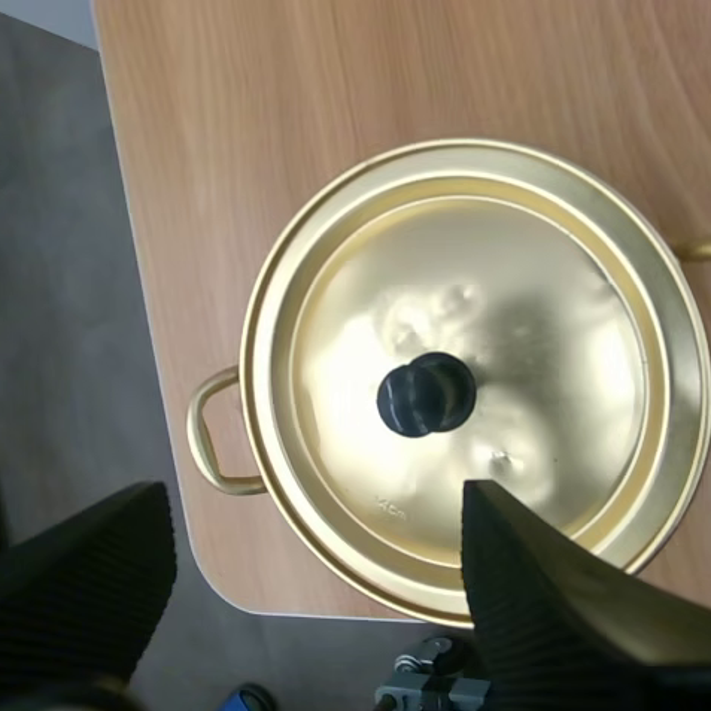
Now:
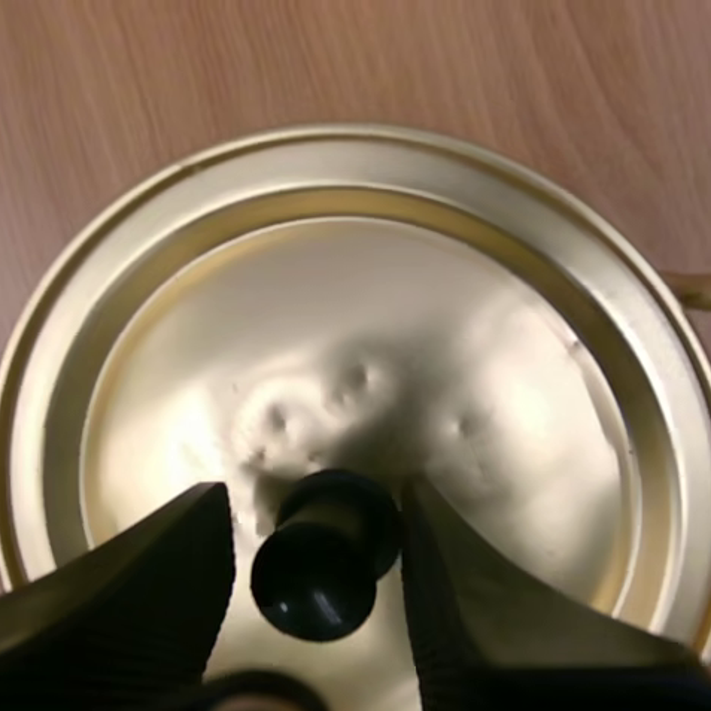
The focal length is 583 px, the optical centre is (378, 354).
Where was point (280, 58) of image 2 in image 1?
[448, 91]
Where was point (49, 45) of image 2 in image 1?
[299, 88]
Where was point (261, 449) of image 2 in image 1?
[397, 343]
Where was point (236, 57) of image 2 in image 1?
[417, 91]
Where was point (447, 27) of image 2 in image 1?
[571, 63]
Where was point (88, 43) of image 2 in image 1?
[323, 86]
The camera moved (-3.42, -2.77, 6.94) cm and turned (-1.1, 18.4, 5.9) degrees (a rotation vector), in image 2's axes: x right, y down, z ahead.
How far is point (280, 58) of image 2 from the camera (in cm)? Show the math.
In image 1: (448, 91)
Lens distortion: small
Without the rotation = (448, 91) rotated by (1.1, -18.4, -5.9) degrees = (230, 76)
Shift in x = 230 − 280 = -50 px
Pixels from centre = 230 − 378 = -148 px
Depth = (focal length × move right − pixels from centre × move ahead) ÷ shift = (583 × (-3.42) − (-148) × 6.94) ÷ (-50) = (-1993.86 − (-1027.12)) ÷ (-50) = -966.74 ÷ (-50) = 19.3 cm
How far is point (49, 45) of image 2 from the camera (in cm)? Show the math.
In image 1: (299, 88)
Lens distortion: small
Without the rotation = (299, 88) rotated by (1.1, -18.4, -5.9) degrees = (58, 64)
Shift in y = 64 − 45 = 19 px
Pixels from centre = 64 − 354 = -290 px
Depth = (focal length × move down − pixels from centre × move ahead) ÷ shift = (583 × (-2.77) − (-290) × 6.94) ÷ 19 = (-1614.91 − (-2012.6)) ÷ 19 = 397.69 ÷ 19 = 20.9 cm
